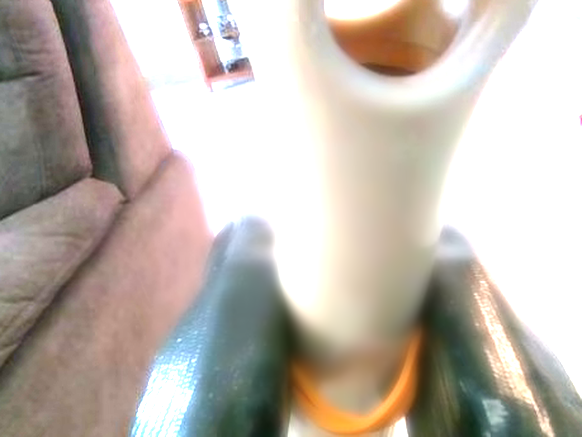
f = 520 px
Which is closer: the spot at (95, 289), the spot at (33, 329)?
the spot at (33, 329)
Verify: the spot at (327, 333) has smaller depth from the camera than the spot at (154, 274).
yes
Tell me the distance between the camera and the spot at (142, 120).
925 millimeters
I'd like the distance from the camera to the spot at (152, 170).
946 millimeters
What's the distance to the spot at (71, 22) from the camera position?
825 millimeters
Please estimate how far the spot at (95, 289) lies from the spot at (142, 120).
315 millimeters
